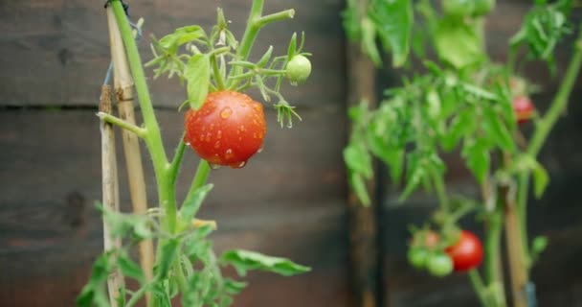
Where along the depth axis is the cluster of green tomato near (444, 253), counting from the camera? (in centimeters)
About 128.5 centimeters
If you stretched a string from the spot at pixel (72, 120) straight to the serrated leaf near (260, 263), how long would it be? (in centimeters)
About 36.0 centimeters
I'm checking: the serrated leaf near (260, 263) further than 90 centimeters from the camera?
No
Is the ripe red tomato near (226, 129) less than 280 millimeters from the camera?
No
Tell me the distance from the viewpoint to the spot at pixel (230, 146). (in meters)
About 0.678 meters
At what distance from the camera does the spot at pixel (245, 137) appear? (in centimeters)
About 68.1 centimeters
